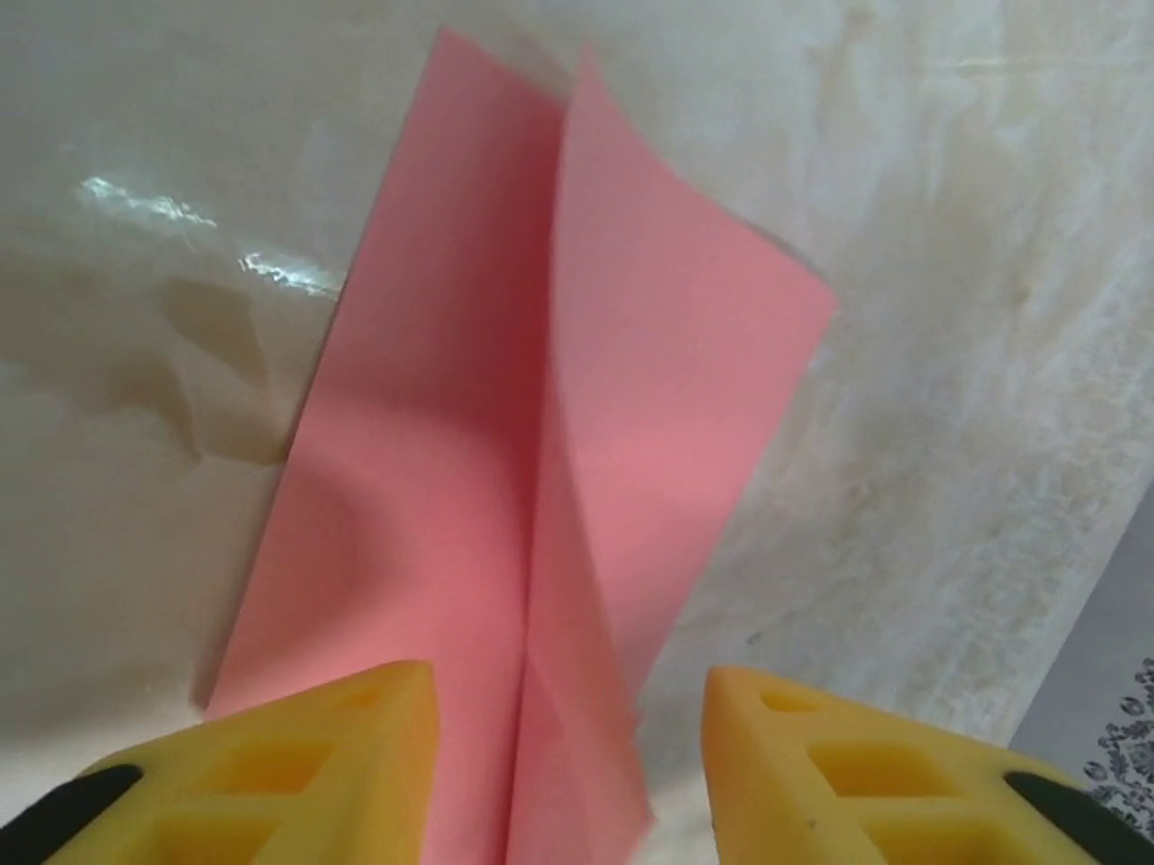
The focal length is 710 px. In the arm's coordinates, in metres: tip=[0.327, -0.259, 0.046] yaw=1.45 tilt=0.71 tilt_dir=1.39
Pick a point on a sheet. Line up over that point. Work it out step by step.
Sheet: at (451, 451)
Spot straight below the gripper: (443, 578)
Error right in the picture ≈ 0.004 m
Error up in the picture ≈ 0.023 m
Picture right, in the arm's axes = (cos(yaw), sin(yaw)) = (cos(1.45), sin(1.45)) = (0.121, 0.993)
Picture up, in the arm's axes = (-sin(yaw), cos(yaw)) = (-0.993, 0.121)
Move = error right × picture right + error up × picture up = 0.004 × (0.121, 0.993) + 0.023 × (-0.993, 0.121) = (-0.022, 0.007) m
Target = tip + move = (0.327, -0.259) + (-0.022, 0.007) = (0.305, -0.252) m
Length of the move = √((-0.022)² + 0.007²) = 0.023 m
Lined up to begin with (within 0.02 m)? 0.023 ≥ 0.02, so no
